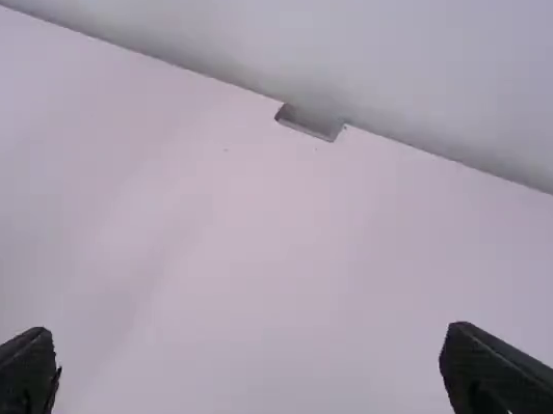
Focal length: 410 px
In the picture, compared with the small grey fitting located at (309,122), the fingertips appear lower.
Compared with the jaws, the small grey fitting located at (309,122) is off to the right.
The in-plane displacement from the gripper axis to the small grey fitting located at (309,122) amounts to 5.9 centimeters right and 3.7 centimeters down.
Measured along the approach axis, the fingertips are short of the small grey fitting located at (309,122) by 33.2 centimeters.
